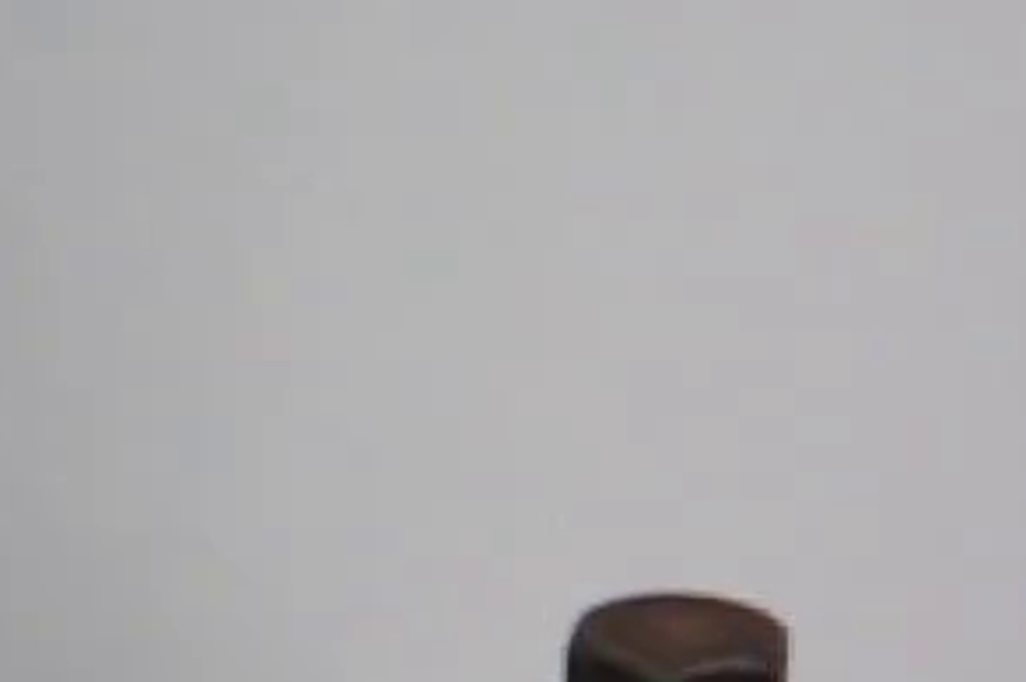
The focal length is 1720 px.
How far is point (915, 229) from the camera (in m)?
0.60
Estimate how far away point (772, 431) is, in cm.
62.7
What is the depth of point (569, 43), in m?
0.64
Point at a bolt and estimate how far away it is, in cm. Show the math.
Position in the image: (670, 673)
Opposite edges: (565, 680), (782, 680)
Apparent span = 782 - 565 = 217 px
True span ~ 1.3 cm
Depth = focal length * true span / apparent span = 1720 * 1.3 / 217 = 10.3 cm
